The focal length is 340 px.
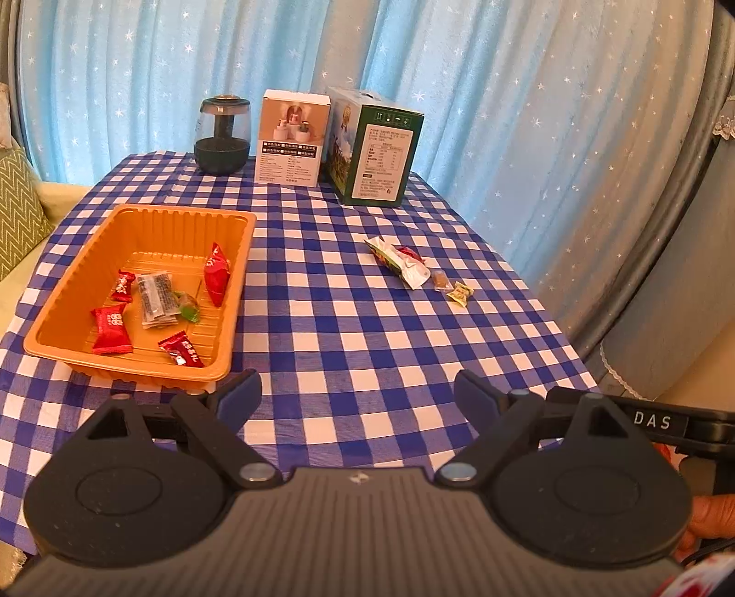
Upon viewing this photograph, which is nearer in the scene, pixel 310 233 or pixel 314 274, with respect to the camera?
pixel 314 274

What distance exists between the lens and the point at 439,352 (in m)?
0.404

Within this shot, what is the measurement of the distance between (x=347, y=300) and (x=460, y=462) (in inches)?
15.20

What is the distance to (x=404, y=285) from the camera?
0.496 metres

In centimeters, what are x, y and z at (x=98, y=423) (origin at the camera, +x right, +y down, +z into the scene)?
(-6.9, 3.5, 6.6)

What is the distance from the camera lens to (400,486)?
0.183 ft

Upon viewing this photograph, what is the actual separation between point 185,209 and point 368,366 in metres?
0.316

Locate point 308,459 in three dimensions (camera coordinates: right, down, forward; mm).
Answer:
(-43, 148, 270)

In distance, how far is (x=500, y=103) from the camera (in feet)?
2.618

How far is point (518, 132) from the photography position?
84.3 cm

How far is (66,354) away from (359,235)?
18.21 inches

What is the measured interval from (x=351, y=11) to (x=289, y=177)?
0.445 meters

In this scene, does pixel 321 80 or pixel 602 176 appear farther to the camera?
pixel 602 176

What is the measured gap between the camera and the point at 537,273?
121.1cm

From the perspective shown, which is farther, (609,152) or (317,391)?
(609,152)

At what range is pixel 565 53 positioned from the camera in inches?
25.75

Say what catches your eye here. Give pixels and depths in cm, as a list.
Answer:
- tablecloth (349, 322): 41.6 cm
- orange tray (138, 221): 40.0 cm
- dark jar (223, 136): 62.7 cm
- curtain (506, 92): 77.5 cm

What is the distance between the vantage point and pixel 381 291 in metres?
0.474
